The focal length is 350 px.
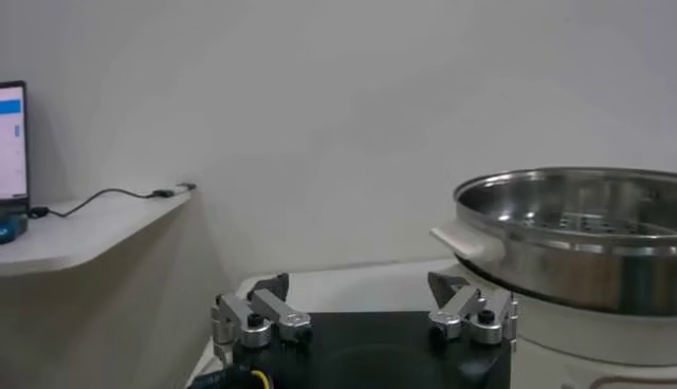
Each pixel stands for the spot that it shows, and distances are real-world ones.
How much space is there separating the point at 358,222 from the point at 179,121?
0.421 metres

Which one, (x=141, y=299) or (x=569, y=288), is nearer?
(x=569, y=288)

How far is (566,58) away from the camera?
66.4 cm

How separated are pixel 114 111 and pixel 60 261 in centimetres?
40.3

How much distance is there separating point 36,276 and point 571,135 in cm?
120.5

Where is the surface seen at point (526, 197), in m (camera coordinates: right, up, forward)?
(0.285, 0.001, 0.535)

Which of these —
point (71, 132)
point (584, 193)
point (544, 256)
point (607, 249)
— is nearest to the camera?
point (607, 249)

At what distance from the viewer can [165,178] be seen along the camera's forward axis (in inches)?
28.60

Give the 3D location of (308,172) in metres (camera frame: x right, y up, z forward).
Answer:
(-0.070, 0.052, 0.723)

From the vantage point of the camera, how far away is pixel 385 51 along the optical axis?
660 millimetres

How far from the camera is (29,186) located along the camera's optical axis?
0.673m

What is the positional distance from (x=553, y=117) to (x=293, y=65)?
52.9cm

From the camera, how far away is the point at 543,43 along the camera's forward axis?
2.154 ft

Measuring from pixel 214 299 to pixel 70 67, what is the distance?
0.559 metres

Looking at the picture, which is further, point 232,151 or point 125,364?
point 125,364

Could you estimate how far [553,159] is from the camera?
0.716 metres

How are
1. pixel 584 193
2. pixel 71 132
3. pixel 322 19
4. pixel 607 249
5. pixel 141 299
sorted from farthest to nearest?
1. pixel 141 299
2. pixel 71 132
3. pixel 322 19
4. pixel 584 193
5. pixel 607 249

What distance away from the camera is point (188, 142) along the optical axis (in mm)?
707

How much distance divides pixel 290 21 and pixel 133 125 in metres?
0.377

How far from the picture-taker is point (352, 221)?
0.751m

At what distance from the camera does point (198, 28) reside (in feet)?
2.135

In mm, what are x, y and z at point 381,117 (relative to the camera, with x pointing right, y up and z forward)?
(79, 160, 694)

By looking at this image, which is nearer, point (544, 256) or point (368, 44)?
point (544, 256)
